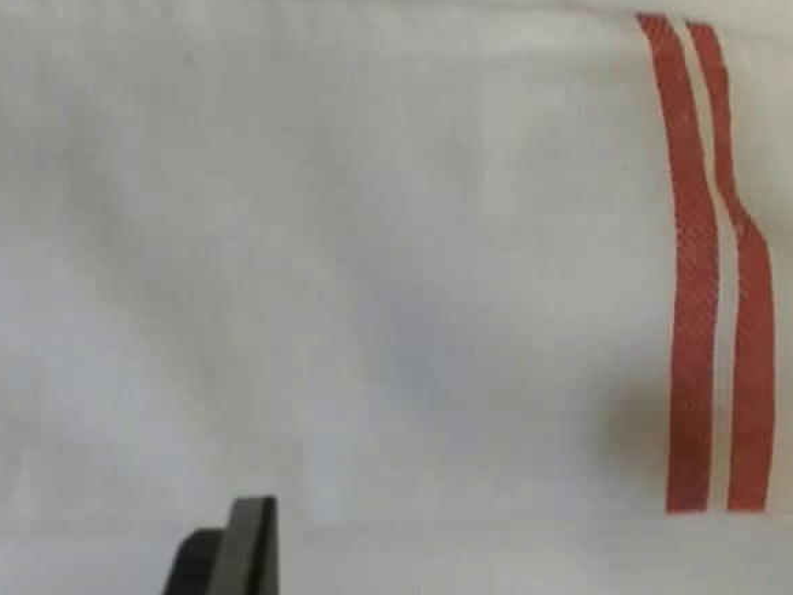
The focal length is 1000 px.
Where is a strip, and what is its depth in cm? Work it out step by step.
Position in the image: (694, 208)
Edges: (672, 27), (700, 509)
Span in the image = √((700 − 672)² + (509 − 27)²) = 483 px
Physical span ≈ 12.8 cm
Depth = focal length × physical span / span in the image = 1000 × 12.8 / 483 = 26.5 cm
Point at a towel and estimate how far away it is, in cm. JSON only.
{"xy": [8, 246], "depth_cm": 23.3}
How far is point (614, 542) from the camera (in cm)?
27.0
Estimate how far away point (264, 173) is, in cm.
24.4
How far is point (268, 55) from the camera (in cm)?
24.1
